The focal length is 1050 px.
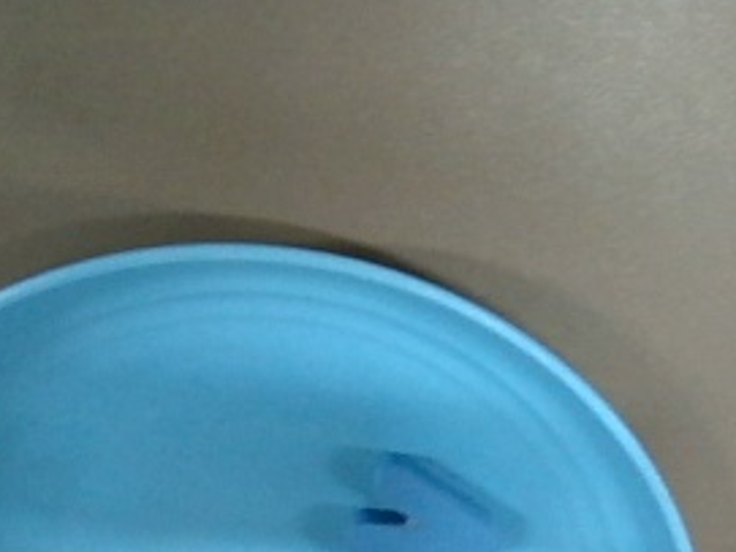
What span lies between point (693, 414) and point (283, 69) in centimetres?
11.4

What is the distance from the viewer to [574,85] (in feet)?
0.697

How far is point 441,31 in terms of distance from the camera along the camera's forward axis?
0.210 metres

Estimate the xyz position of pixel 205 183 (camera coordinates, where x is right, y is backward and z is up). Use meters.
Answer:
(-0.032, -0.217, 0.018)

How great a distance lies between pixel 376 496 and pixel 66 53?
109 mm

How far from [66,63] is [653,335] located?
0.429 ft

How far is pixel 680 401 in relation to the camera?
0.227 meters

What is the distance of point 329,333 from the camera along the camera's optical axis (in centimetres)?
21.7

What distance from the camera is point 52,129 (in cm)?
21.5

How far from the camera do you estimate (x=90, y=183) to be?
0.713 ft

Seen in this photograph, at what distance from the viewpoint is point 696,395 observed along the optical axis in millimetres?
226

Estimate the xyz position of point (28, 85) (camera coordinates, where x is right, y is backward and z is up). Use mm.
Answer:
(-65, -214, 36)

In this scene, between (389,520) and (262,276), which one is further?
(389,520)

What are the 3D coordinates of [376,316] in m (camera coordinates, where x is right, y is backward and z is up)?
(0.002, -0.214, -0.009)

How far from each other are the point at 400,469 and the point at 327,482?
1.7 centimetres

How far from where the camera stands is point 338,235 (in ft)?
0.719

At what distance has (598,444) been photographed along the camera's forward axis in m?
0.211

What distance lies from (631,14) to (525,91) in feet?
0.082

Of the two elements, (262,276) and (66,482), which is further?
(66,482)

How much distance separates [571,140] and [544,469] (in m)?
0.070
